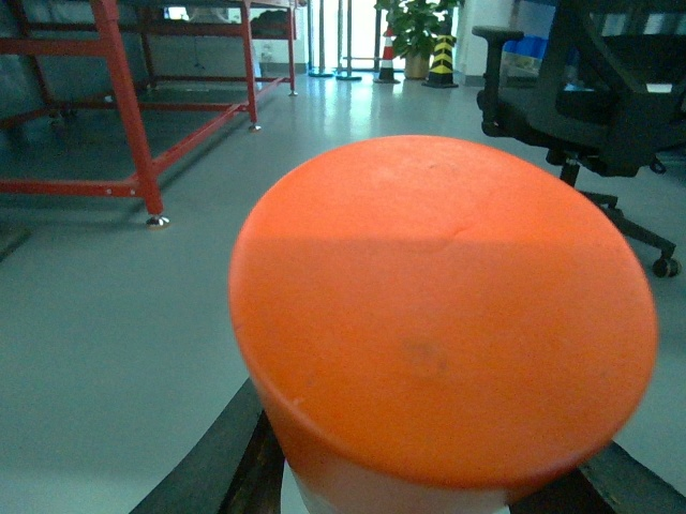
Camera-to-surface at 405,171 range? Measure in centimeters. Roughly 7.3 cm.
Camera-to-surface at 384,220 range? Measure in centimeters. Roughly 7.2 cm.
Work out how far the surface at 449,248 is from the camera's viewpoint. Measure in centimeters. Roughly 7.0 cm.
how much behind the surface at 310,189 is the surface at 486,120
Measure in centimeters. Roughly 120.8 cm.
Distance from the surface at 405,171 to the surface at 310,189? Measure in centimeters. Roughly 1.6 cm.
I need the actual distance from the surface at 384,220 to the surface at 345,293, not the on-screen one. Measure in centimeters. Roughly 1.5 cm.
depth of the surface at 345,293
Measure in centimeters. Roughly 6.7 cm.
